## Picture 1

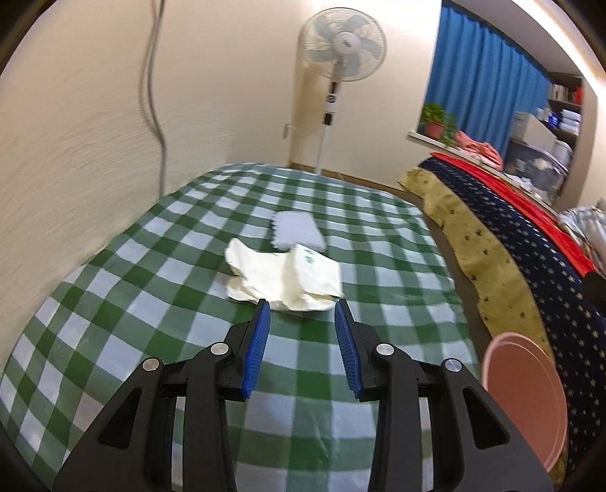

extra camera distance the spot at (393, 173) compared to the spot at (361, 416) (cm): 132.5
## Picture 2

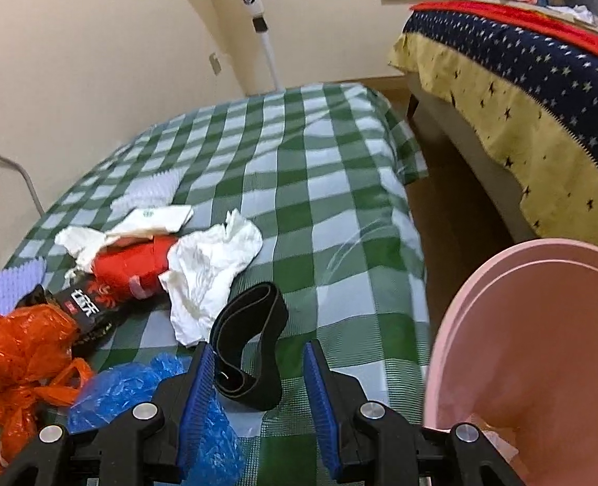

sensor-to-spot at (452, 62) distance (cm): 54.8
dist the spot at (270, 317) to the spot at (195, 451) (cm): 9.0
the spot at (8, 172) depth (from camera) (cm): 31.2
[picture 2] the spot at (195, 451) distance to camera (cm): 7.0
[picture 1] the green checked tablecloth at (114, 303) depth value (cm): 15.2
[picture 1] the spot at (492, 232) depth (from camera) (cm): 44.7
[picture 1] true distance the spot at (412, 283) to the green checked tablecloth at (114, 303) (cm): 32.7
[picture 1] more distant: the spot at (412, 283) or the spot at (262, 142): spot at (262, 142)
